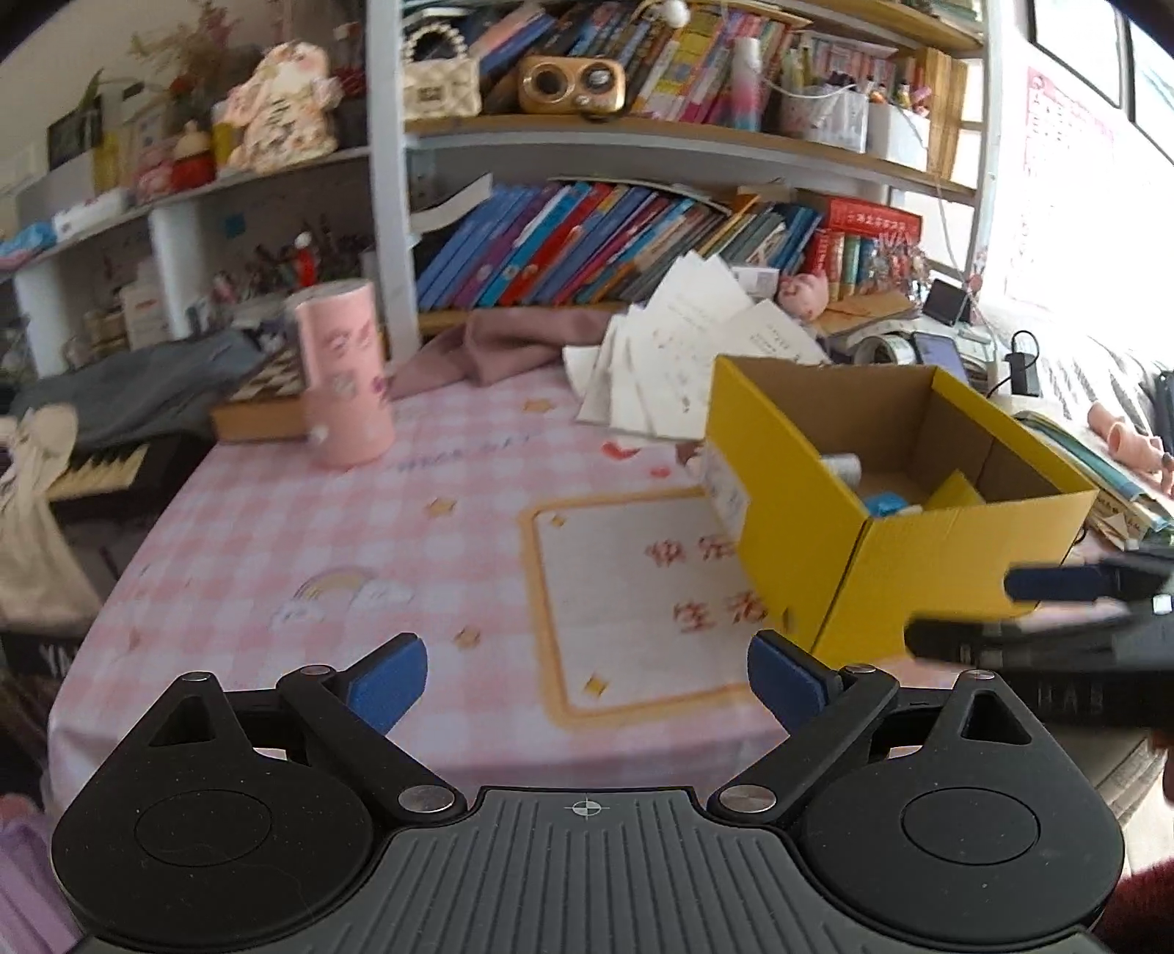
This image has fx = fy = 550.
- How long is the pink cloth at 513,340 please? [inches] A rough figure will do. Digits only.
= 10
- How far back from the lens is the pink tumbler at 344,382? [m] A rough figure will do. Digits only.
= 0.44
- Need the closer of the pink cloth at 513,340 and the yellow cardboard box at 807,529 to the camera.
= yellow cardboard box
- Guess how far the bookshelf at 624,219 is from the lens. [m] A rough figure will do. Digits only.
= 0.73
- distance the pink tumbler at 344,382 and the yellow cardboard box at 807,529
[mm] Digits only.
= 388
